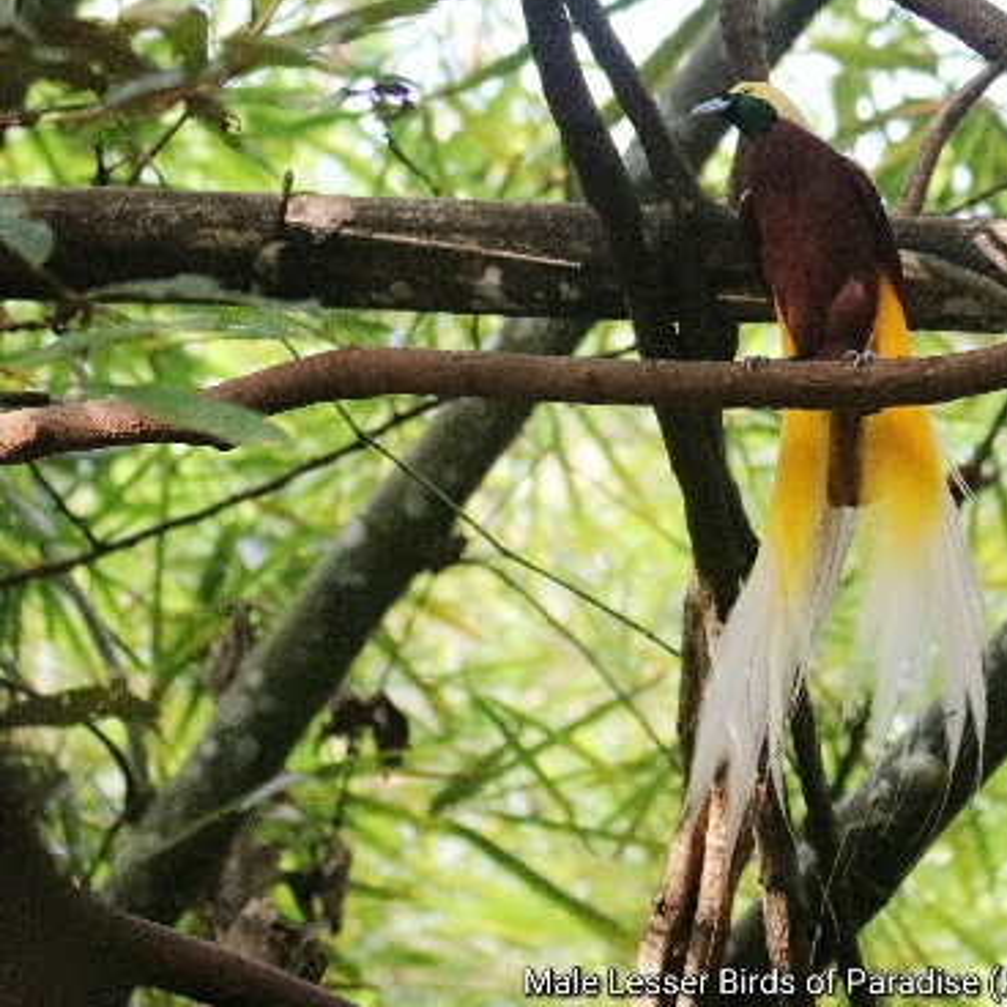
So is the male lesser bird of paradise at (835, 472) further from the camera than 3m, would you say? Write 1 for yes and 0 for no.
0
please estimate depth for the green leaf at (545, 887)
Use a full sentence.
The picture puts the green leaf at (545, 887) at a depth of 2.19m.
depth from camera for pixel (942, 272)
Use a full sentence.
Relative to the camera, pixel (942, 272) sits at a depth of 2.01m.
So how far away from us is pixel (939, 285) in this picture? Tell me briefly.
Looking through the camera, pixel (939, 285) is about 2.05m away.
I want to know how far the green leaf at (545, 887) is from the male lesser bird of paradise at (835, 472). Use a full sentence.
Measured point to point, the green leaf at (545, 887) and the male lesser bird of paradise at (835, 472) are 0.46m apart.
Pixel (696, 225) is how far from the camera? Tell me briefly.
Pixel (696, 225) lies at roughly 2.06m from the camera.
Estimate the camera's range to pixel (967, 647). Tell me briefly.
From the lens, pixel (967, 647) is about 1.95m away.
